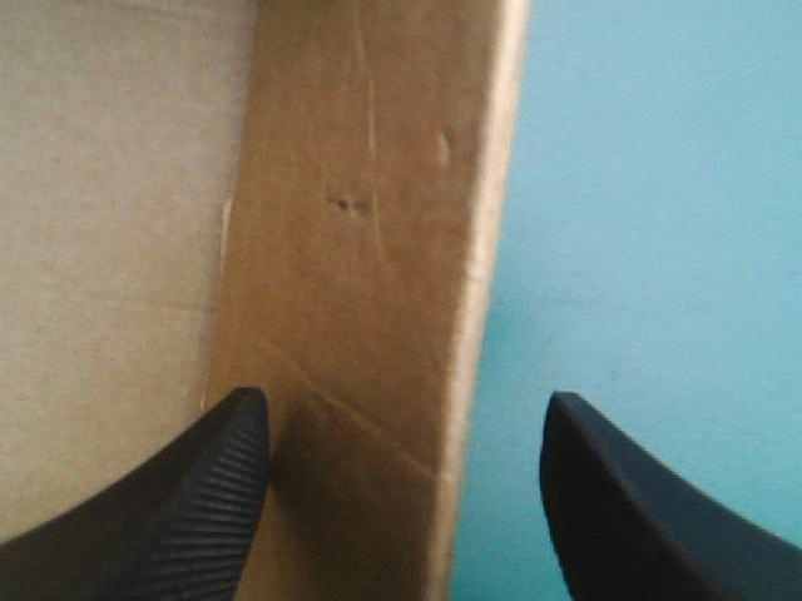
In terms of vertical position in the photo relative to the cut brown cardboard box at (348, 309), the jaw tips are further down.
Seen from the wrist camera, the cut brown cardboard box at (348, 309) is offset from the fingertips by 0.010 metres left.
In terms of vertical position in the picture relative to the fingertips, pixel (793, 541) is further down.
